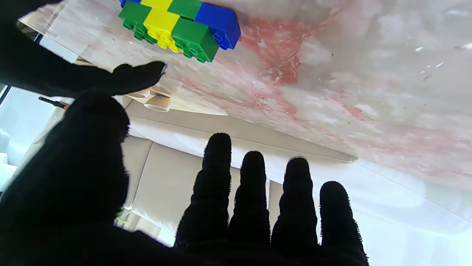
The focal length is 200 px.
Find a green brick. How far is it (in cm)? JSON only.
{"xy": [192, 35], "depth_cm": 17.6}
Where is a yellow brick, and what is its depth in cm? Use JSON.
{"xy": [161, 19], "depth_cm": 18.6}
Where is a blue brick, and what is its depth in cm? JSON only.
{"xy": [217, 17], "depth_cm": 17.3}
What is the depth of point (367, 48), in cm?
15.4
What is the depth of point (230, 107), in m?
0.478
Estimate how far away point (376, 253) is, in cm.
40.6
